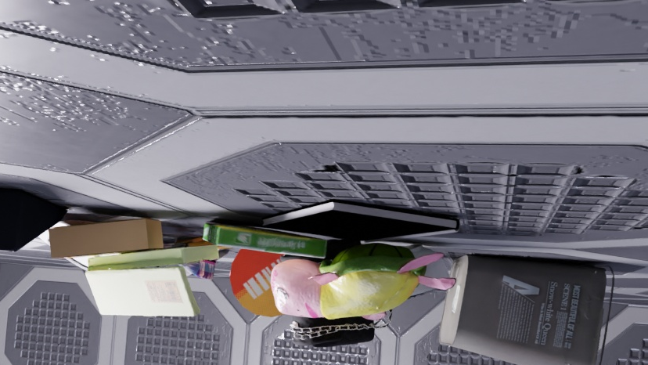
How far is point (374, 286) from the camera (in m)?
0.864
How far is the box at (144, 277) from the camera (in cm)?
93.7
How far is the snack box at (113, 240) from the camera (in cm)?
95.0
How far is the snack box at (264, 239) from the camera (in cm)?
91.9
